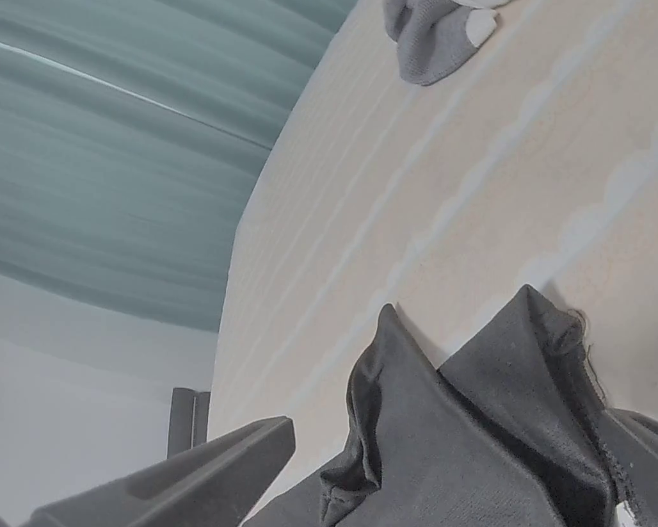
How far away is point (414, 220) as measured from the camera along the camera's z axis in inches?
8.89

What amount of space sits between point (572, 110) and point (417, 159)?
5.26 inches

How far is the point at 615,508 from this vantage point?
0.217ft

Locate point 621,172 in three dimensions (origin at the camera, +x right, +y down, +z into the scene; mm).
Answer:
(113, -37, 94)

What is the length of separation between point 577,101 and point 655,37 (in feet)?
0.168

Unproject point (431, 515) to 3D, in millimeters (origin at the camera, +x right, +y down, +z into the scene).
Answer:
(42, 126, 136)

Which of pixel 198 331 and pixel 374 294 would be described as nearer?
pixel 374 294

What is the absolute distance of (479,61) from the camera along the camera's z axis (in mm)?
203

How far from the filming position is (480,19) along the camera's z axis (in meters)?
0.198

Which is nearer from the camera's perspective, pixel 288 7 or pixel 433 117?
pixel 433 117

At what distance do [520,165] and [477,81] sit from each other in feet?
0.314

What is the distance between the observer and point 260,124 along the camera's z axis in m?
1.526

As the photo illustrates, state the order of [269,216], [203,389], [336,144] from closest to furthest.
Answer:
[336,144] < [269,216] < [203,389]

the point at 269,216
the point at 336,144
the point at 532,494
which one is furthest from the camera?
the point at 269,216

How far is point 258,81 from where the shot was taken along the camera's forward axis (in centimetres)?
137.7

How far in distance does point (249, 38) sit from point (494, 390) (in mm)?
1539

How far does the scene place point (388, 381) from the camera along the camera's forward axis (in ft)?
0.633

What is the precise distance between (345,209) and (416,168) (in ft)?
0.411

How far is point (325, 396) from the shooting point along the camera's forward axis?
0.287 meters

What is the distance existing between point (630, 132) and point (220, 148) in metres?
1.745

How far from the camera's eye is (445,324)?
6.73 inches

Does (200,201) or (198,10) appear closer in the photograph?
(198,10)

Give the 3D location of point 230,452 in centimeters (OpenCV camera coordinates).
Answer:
(-2.6, 4.5, 7.7)
